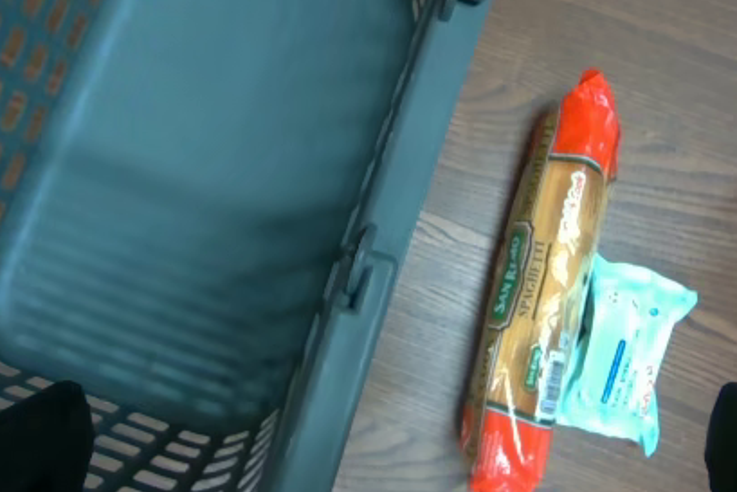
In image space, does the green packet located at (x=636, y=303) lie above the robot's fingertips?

Yes.

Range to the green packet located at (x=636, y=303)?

About 42.3cm.

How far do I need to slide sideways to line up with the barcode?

Right 10.8cm.

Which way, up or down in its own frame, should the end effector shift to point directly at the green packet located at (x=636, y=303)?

Down.

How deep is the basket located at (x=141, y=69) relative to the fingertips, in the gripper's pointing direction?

About 37.1cm.

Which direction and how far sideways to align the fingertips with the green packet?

Right 17.9cm.

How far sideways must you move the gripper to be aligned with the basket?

Left 18.9cm.

